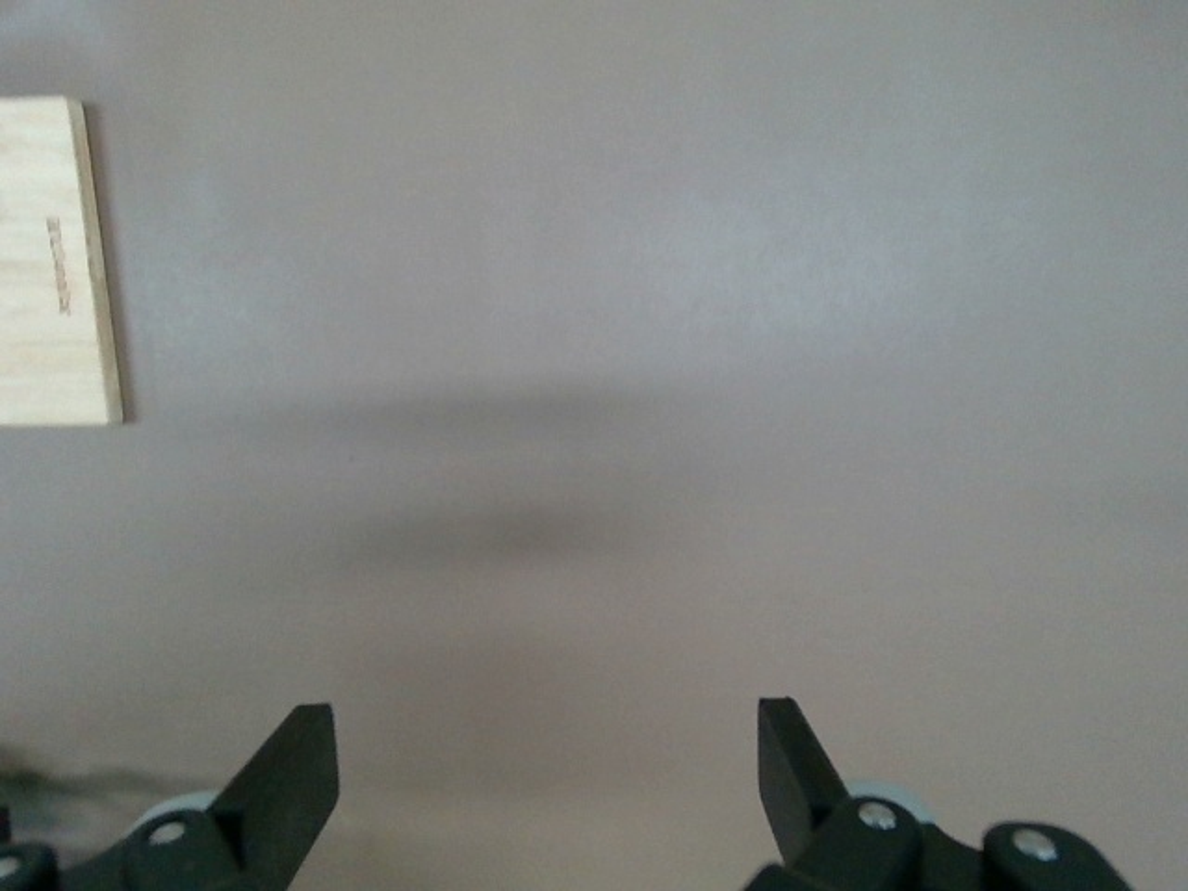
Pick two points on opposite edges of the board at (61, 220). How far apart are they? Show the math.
Real span ≈ 24.0 cm
Endpoints: (61, 97), (61, 424)
Span in pixels = 424 − 97 = 327 px
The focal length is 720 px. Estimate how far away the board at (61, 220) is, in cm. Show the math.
Distance from the camera = focal length × real span / span in pixels = 720 × 24.0 / 327 = 52.8 cm
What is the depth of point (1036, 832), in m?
0.10
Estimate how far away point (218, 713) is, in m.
0.61
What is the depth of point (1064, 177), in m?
0.48
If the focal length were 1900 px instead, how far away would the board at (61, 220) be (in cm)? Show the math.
Distance from the camera = focal length × real span / span in pixels = 1900 × 24.0 / 327 = 139.4 cm
